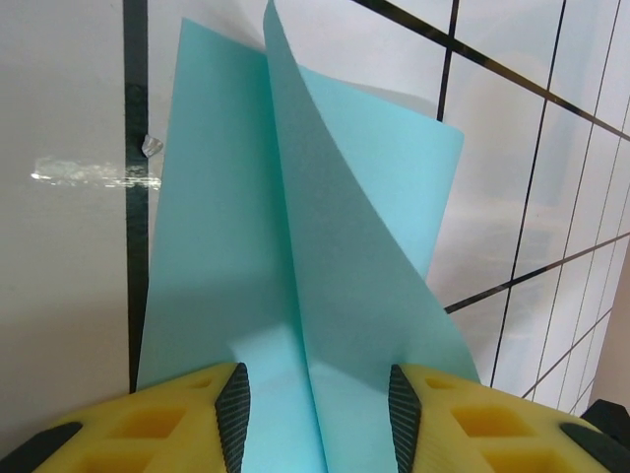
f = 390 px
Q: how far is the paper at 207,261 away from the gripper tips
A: 0.039m
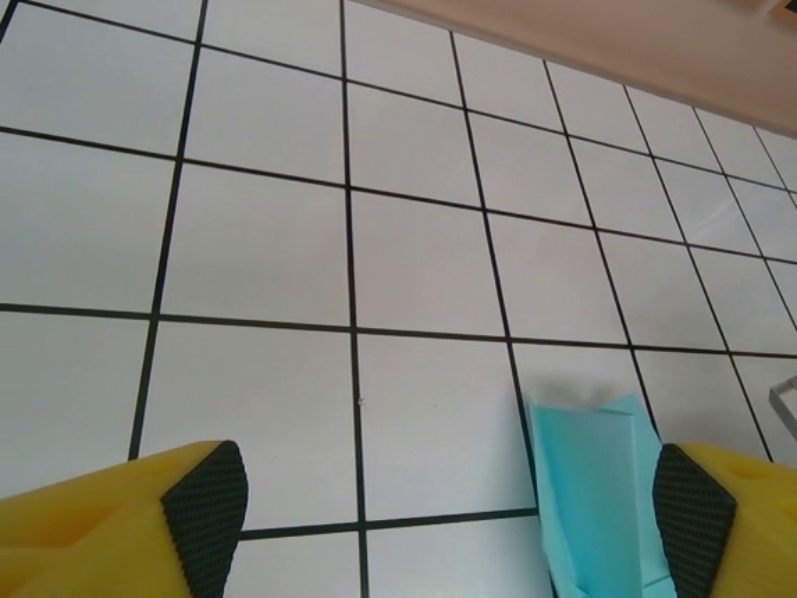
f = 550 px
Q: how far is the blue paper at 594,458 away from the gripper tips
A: 0.219m
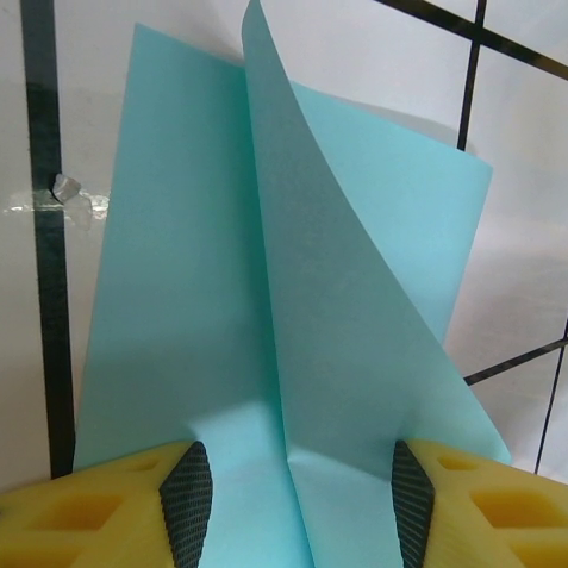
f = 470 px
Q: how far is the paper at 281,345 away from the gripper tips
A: 0.025m
